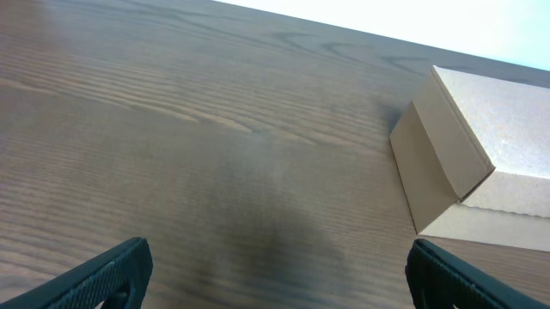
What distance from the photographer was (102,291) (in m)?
0.072

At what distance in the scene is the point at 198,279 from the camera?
206 millimetres

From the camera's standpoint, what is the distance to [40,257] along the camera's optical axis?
19.9cm

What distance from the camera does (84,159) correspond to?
10.18 inches

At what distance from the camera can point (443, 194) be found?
0.232m

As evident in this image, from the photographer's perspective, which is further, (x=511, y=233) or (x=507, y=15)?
(x=507, y=15)

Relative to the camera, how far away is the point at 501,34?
21.54 inches

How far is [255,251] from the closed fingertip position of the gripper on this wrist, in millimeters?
140

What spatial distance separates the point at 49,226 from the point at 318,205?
0.728 feet

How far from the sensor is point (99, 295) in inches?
2.78

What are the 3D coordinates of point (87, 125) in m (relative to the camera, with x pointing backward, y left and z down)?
(-0.286, 0.196, -0.030)

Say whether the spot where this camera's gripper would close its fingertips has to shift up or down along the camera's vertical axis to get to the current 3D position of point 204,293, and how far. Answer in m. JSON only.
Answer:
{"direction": "down", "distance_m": 0.067}

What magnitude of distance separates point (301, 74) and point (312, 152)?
0.158 m

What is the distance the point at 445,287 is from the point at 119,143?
29.1 cm

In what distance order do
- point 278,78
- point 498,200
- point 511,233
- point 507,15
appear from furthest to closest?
point 507,15, point 278,78, point 511,233, point 498,200

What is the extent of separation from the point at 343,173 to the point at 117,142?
0.234 m

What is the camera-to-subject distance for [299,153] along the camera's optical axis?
30.7 centimetres

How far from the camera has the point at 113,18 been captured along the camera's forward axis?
441 mm

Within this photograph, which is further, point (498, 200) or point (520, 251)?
point (520, 251)

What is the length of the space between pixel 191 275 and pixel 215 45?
0.347m

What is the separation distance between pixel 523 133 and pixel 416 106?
92 mm

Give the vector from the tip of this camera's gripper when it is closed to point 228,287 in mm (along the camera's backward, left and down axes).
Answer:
(-110, 35, 64)

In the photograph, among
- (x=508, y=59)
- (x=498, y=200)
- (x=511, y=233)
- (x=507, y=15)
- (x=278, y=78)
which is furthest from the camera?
(x=508, y=59)

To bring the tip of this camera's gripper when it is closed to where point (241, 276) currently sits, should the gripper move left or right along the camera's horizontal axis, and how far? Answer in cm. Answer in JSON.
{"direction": "left", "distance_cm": 2.6}

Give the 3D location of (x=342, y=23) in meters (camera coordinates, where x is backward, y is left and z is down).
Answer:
(-0.563, -0.132, -0.266)

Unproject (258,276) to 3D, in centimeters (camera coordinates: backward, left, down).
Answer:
(-21.4, 1.5, 9.4)

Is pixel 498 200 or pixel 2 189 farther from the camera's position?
pixel 2 189
